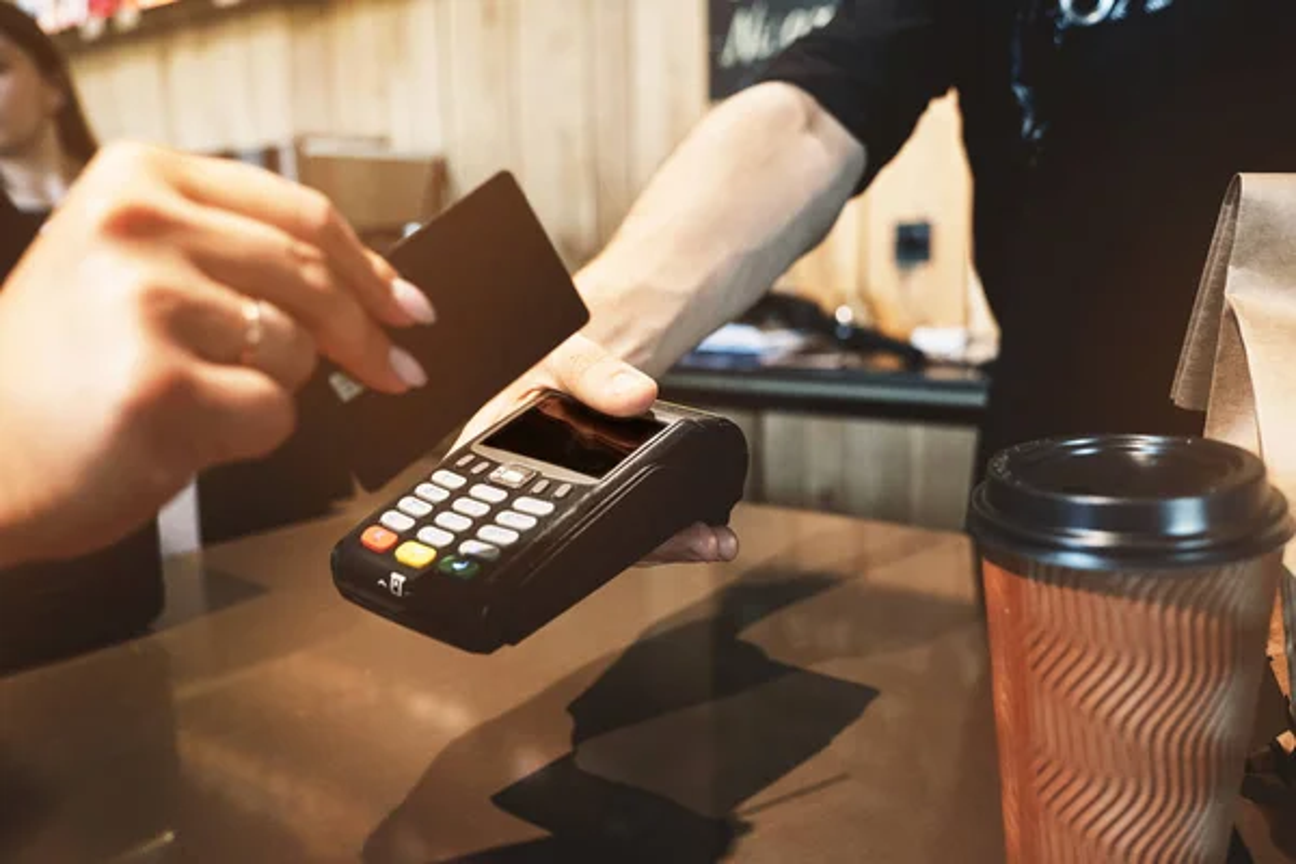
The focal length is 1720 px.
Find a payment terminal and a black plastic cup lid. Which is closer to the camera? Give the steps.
Payment terminal: at (536, 517), depth ~ 58.9 cm
Black plastic cup lid: at (1128, 504), depth ~ 47.0 cm
Depths: 47.0 < 58.9
Closer to the camera: black plastic cup lid
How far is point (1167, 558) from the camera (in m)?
0.469
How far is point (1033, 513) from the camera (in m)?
0.482
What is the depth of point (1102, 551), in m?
0.471
